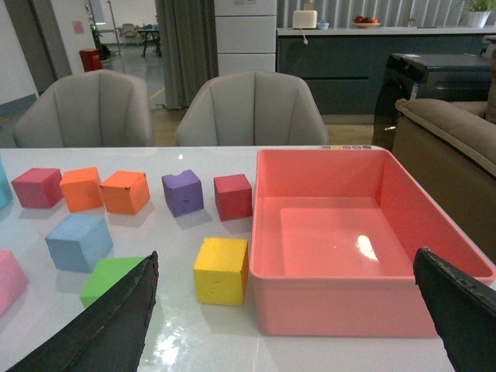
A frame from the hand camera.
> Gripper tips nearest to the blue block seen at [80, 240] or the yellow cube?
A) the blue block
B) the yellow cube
B
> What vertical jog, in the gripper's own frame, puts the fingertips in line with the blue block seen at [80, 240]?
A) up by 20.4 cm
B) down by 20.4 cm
B
